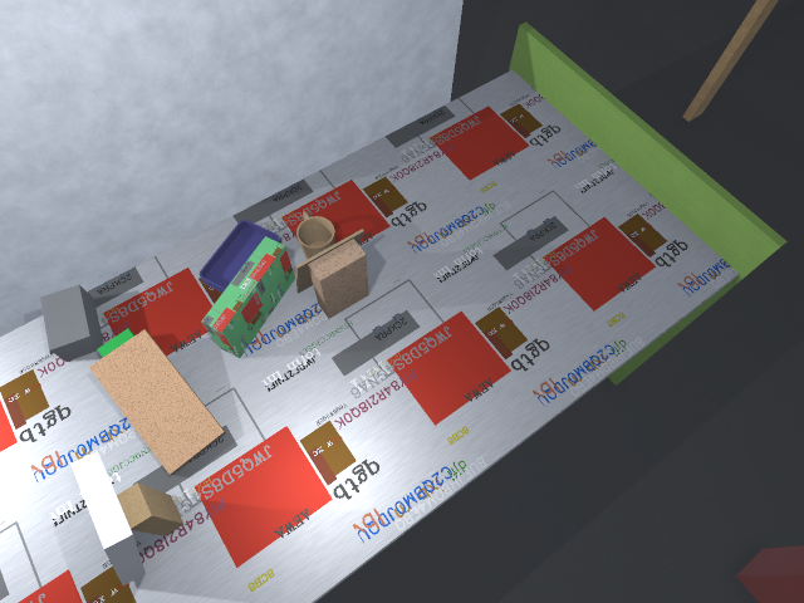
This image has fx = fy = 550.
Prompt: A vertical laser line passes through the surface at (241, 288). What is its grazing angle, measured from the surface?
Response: around 90°

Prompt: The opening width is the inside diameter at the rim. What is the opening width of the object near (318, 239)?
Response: around 6.5 cm

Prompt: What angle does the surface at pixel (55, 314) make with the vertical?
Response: around 90°

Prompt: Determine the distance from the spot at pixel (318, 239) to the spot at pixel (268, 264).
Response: around 18.0 cm

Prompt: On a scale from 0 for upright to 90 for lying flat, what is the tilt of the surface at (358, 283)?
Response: around 0°

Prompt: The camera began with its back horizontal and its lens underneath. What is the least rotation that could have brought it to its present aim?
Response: around 27°

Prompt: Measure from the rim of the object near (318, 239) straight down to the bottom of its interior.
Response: around 7.3 cm

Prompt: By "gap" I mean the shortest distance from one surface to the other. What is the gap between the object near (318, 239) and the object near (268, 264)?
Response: around 3.7 cm

